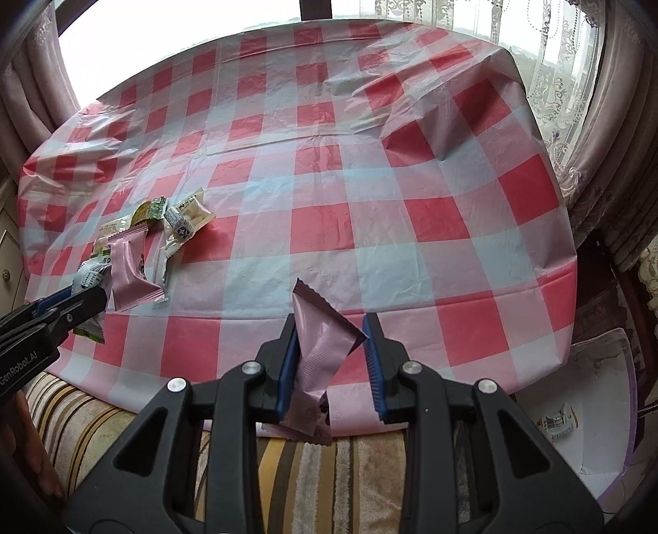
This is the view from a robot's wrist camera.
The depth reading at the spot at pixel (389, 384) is 0.074 meters.
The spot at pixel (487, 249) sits 0.206 meters from the camera.
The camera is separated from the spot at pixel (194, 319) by 0.185 meters.
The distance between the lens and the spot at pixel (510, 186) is 0.204 meters.
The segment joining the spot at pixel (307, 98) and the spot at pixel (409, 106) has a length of 0.175 meters.
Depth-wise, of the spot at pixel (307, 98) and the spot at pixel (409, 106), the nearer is the spot at pixel (409, 106).
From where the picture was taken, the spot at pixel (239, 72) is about 0.372 meters away.
